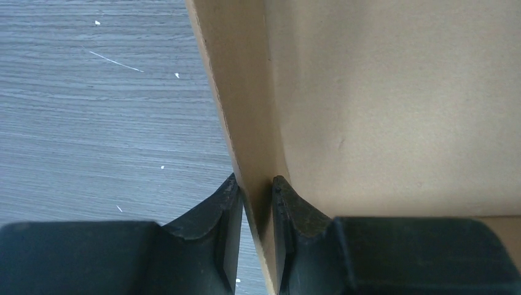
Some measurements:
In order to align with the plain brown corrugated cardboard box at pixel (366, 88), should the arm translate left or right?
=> right
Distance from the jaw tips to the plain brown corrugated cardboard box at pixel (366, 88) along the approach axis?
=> roughly 0.037 m
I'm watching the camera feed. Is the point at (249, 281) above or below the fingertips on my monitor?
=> below
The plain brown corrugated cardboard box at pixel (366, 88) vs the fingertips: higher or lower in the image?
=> higher
